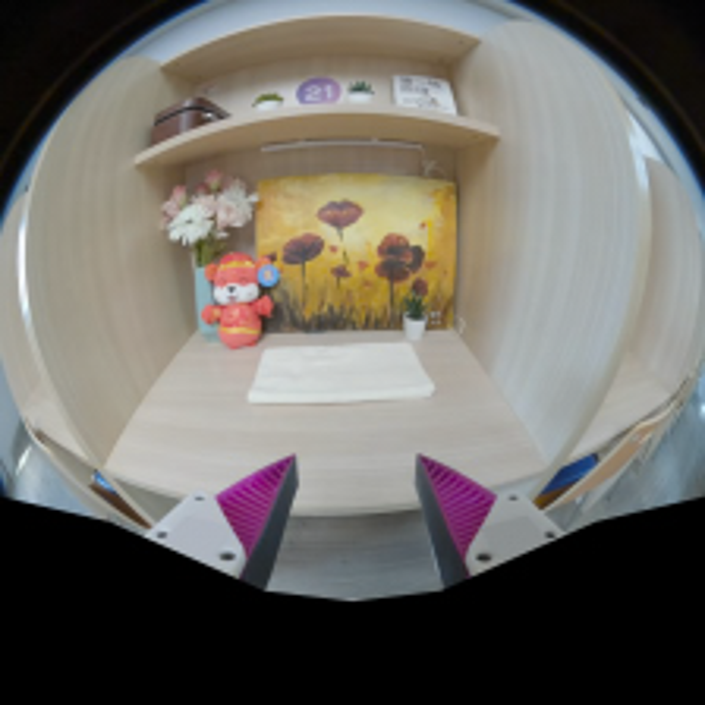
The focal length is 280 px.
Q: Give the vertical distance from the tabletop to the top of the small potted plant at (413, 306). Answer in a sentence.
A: It reaches 0.113 m.
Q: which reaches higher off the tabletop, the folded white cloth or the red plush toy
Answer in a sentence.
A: It's the red plush toy.
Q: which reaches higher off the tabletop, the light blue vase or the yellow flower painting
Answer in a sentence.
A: It's the yellow flower painting.
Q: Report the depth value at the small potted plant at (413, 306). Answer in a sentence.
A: It's 0.636 m away.
